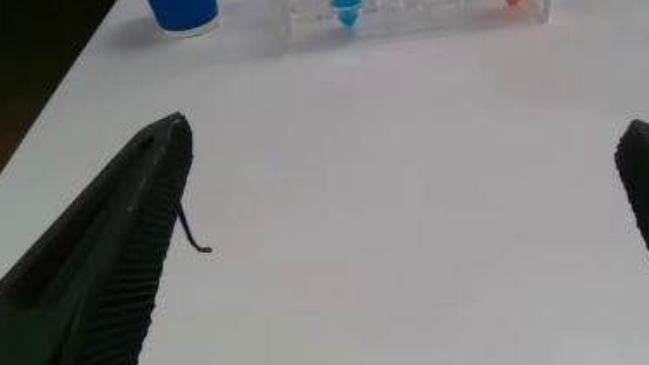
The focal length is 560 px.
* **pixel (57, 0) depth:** 270.1 centimeters.
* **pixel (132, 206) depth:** 9.3 centimeters.
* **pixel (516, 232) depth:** 30.9 centimeters.
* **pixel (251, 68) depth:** 47.8 centimeters.
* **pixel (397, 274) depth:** 30.3 centimeters.
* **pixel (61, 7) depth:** 264.4 centimeters.
